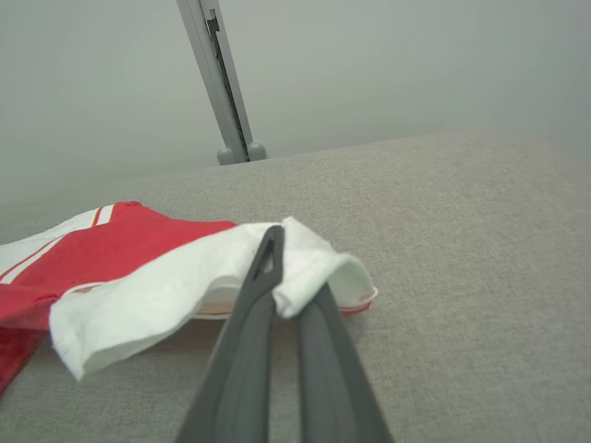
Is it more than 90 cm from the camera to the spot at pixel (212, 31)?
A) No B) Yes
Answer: A)
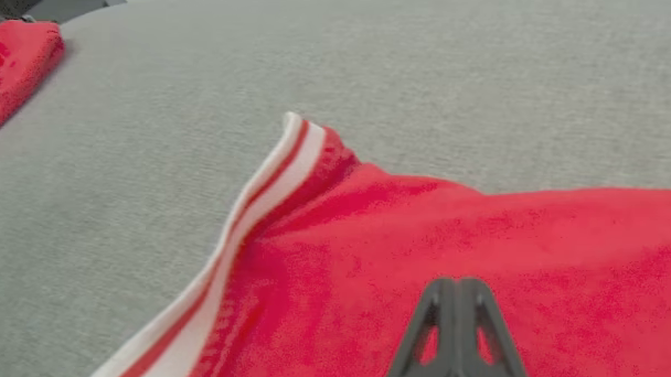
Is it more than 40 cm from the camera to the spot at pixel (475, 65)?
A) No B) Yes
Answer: A)
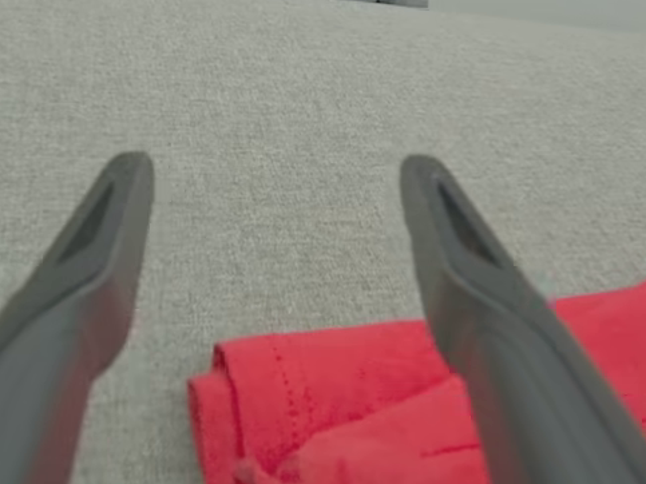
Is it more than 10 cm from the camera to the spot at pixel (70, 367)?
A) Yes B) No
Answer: B)
